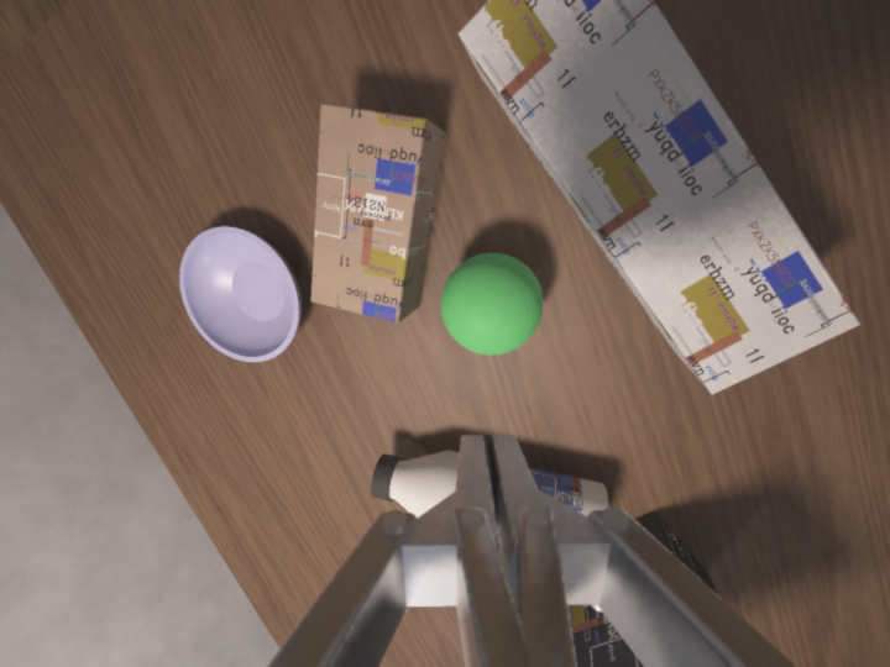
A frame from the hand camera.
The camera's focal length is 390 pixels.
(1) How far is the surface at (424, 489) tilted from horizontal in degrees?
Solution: Roughly 43°
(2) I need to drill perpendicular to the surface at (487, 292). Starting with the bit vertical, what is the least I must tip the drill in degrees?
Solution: Roughly 26°
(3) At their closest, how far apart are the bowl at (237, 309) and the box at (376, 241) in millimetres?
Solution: Roughly 22 millimetres
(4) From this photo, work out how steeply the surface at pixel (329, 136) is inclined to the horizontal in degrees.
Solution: Roughly 0°
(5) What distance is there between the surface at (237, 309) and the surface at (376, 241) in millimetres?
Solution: Roughly 149 millimetres
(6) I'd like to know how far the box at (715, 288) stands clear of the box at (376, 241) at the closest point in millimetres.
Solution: Roughly 31 millimetres
